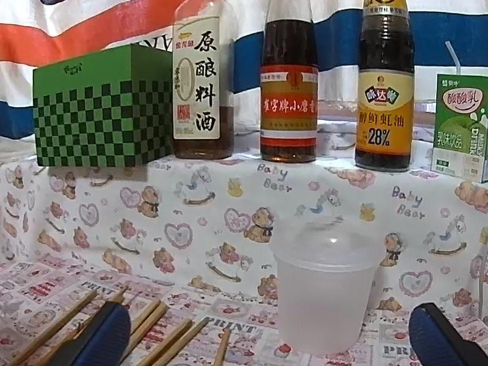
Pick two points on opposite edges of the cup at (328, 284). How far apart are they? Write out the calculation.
Actual size ≈ 7.6 cm
Edge pixels: (278, 289), (372, 281)
Apparent size = sqrt((372 - 278)^2 + (289 - 281)^2) = 94 px
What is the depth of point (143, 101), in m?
0.32
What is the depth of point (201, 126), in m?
0.35
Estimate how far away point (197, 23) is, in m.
0.32
